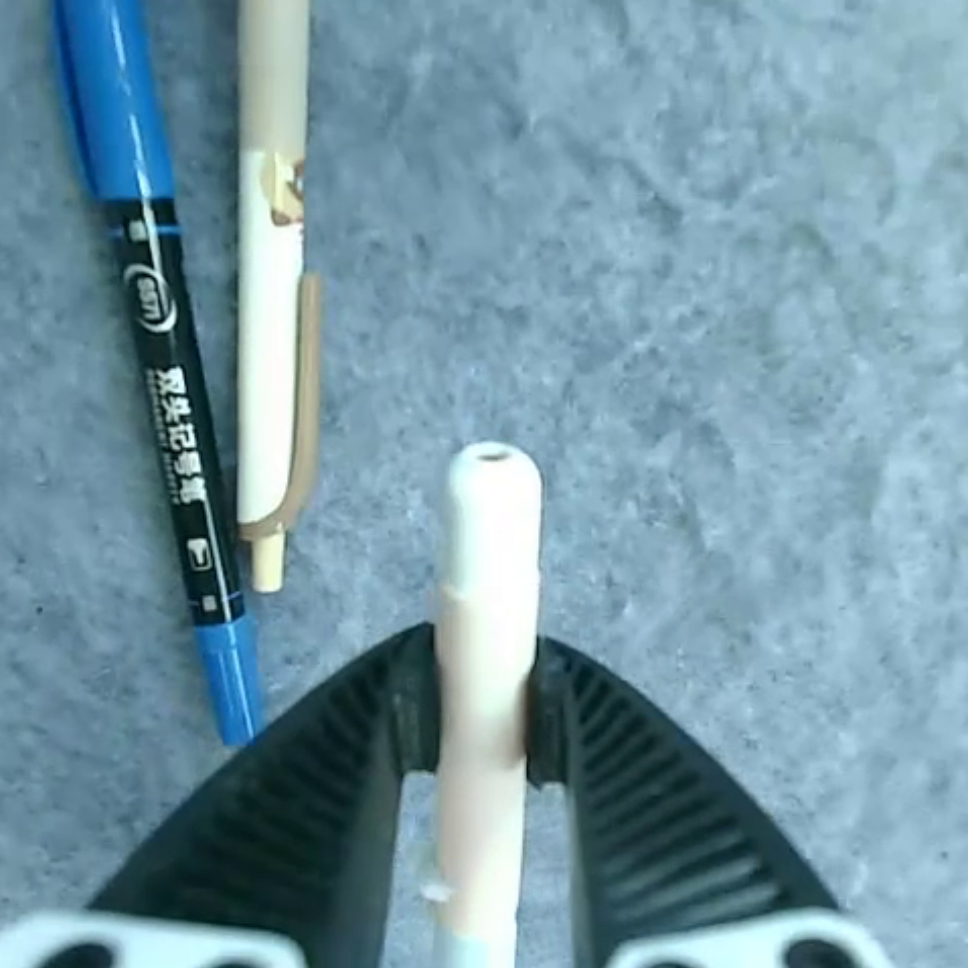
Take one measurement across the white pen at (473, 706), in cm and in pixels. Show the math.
Real size ≈ 1.1 cm
Edge pixels: (441, 705), (526, 710)
Apparent size = √((526 − 441)² + (710 − 705)²) = 85 px
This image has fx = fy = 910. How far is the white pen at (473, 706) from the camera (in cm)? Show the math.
Distance = focal length × real size ÷ apparent size = 910 × 1.1 ÷ 85 = 11.8 cm
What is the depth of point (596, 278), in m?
0.170
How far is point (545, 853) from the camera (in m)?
0.204
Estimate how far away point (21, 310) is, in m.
0.164
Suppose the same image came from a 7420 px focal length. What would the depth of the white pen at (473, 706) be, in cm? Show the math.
Distance = focal length × real size ÷ apparent size = 7420 × 1.1 ÷ 85 = 96.0 cm
